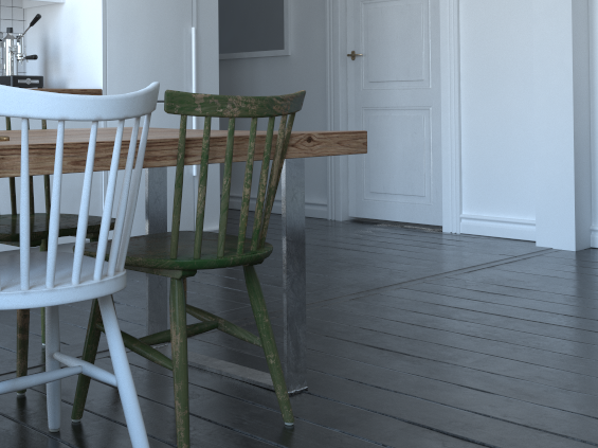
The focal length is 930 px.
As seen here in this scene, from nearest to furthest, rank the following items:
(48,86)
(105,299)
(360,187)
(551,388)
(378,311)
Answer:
(105,299) → (551,388) → (378,311) → (48,86) → (360,187)

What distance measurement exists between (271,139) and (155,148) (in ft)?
1.02

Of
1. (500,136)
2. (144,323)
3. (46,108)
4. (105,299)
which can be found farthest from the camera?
(500,136)

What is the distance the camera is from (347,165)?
21.2 ft

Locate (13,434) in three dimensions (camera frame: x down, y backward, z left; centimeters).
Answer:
(51, -229, 69)

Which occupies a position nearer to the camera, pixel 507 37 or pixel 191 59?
pixel 191 59

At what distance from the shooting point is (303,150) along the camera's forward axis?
2.39 m

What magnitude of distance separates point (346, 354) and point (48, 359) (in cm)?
112

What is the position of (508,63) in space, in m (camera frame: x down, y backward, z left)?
(-0.94, -5.52, -1.23)

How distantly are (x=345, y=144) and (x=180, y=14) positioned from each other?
2550mm

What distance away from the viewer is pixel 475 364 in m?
2.97

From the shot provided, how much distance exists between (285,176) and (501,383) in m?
0.85

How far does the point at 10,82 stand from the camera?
439 centimetres

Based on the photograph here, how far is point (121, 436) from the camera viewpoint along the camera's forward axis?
7.52ft

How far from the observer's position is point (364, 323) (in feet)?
11.4

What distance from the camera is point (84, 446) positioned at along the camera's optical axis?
2.23 m

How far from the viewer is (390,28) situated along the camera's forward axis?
611 cm

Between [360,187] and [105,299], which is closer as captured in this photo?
[105,299]

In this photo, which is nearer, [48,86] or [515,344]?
[515,344]

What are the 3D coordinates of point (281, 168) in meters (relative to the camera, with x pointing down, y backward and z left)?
(-0.14, -2.33, 0.04)

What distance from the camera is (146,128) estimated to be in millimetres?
1945

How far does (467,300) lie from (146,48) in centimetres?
200

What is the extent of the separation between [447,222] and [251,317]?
261 cm
